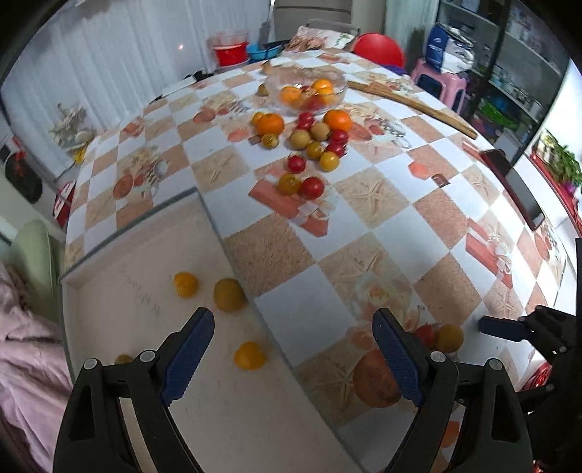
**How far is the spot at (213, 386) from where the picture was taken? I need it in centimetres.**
14.7

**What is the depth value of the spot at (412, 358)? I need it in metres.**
0.068

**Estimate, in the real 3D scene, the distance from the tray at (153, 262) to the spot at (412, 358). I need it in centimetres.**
22.6

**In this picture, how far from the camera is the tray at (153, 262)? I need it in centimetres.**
19.4

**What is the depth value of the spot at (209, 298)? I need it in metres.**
0.180

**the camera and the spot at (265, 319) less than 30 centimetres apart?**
Yep.

